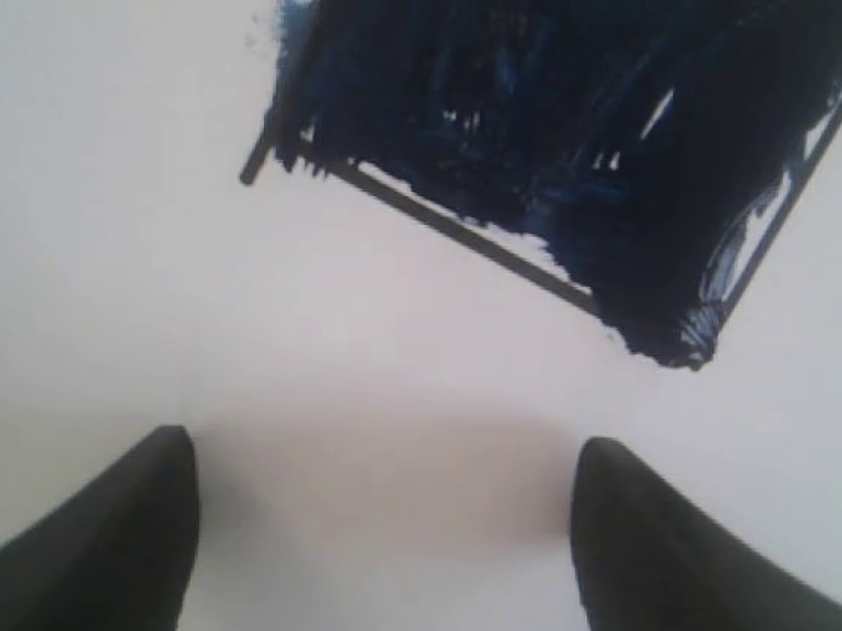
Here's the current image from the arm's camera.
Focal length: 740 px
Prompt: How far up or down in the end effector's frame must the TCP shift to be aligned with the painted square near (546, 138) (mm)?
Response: 59 mm up

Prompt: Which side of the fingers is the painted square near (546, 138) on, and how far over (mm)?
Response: 26 mm right

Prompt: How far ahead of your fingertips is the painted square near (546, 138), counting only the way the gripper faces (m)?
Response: 0.024 m

